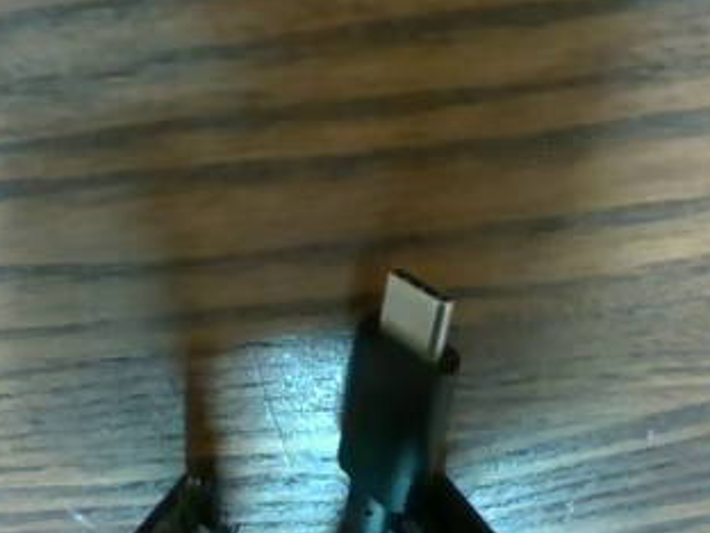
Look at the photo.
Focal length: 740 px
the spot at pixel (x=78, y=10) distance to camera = 67 millimetres.
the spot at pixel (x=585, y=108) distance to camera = 72 millimetres.
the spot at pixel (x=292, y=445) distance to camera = 93 millimetres.
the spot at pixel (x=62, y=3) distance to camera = 66 millimetres.
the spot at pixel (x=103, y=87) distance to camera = 70 millimetres.
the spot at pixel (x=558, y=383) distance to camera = 89 millimetres.
